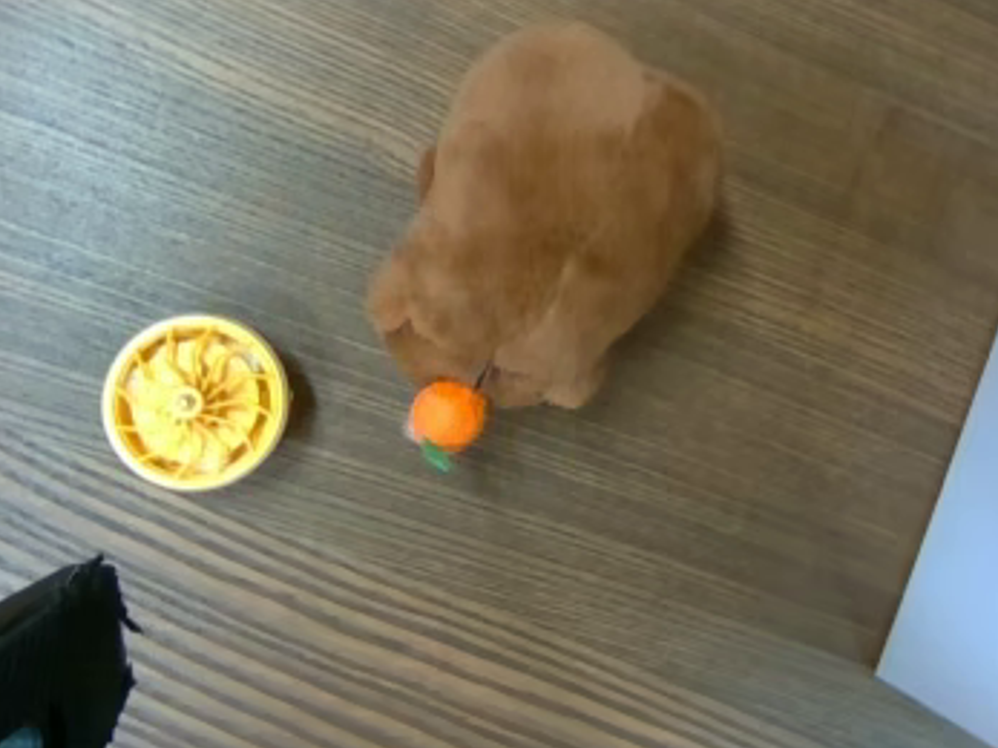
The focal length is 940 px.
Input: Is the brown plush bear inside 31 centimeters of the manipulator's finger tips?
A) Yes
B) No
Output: A
